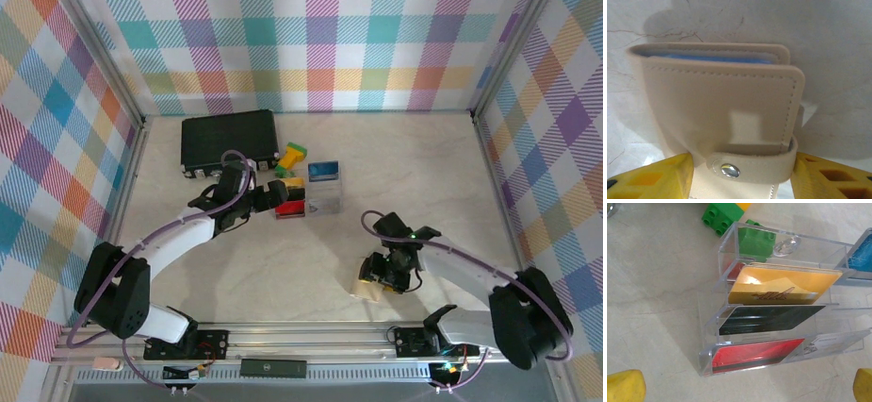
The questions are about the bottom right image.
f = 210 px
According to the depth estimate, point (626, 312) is 18.0 cm from the camera.
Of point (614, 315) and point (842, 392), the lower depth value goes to point (614, 315).
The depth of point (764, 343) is 17.5 cm.
